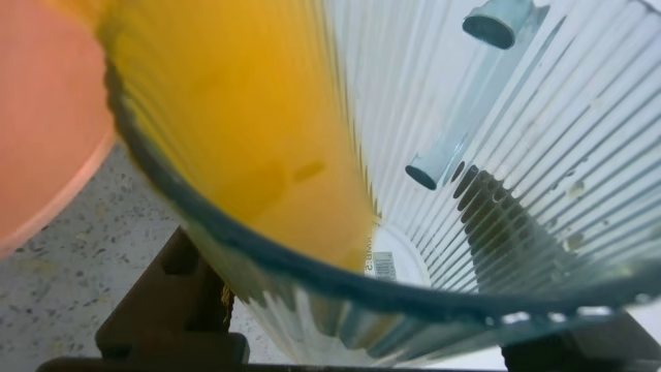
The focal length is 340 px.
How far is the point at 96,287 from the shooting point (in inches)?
5.91

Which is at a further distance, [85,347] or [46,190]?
[85,347]

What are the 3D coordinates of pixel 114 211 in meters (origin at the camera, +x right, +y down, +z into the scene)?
(-0.102, 0.010, 0.158)

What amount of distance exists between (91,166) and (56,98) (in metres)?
0.020

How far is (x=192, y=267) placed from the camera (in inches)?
3.18

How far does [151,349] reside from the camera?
0.060 metres

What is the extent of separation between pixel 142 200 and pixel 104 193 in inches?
0.81

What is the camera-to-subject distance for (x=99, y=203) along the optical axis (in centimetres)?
15.1

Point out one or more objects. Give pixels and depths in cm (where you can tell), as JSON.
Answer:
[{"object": "bowl", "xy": [46, 145], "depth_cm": 7.5}, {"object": "cup", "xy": [496, 155]}]

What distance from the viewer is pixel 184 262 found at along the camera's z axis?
81 mm

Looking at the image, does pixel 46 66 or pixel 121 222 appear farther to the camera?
pixel 121 222

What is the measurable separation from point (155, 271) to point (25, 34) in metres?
0.066

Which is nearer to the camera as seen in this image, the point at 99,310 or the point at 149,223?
the point at 99,310

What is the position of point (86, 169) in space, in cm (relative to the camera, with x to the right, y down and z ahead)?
(-5.4, -0.4, 7.4)

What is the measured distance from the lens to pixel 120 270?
0.162m

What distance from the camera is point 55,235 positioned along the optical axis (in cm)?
13.4

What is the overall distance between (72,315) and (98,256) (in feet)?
0.084

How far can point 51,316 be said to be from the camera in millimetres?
133
